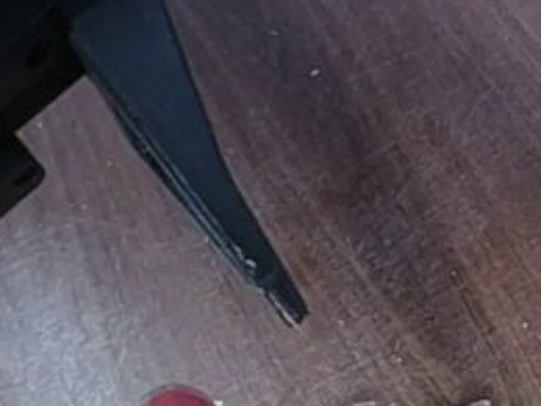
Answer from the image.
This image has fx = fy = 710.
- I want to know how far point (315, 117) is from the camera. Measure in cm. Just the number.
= 40.2
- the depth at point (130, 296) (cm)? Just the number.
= 38.1
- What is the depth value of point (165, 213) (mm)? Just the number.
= 395
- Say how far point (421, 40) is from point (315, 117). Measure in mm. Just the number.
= 81
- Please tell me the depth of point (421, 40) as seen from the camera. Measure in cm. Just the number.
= 40.9
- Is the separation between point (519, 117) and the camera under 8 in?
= no
